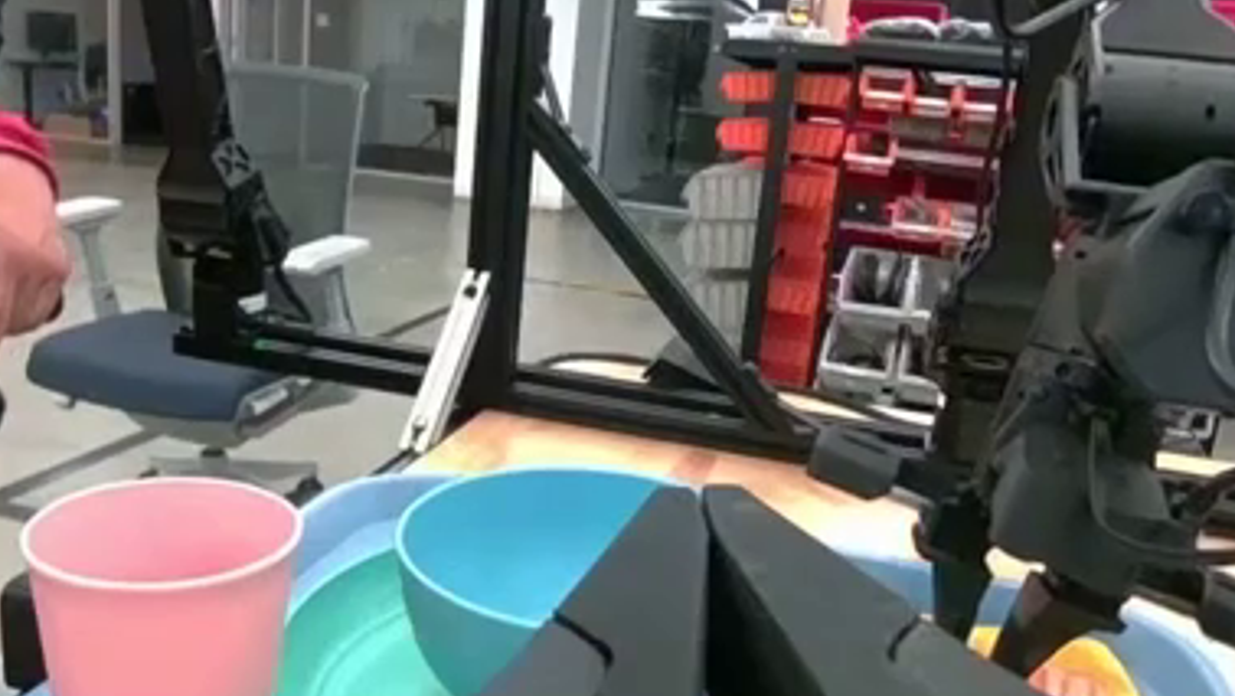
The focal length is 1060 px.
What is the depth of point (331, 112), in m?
2.220
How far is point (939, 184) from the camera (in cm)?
237.0
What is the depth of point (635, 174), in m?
4.841
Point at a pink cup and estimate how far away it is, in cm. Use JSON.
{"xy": [161, 553], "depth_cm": 35.5}
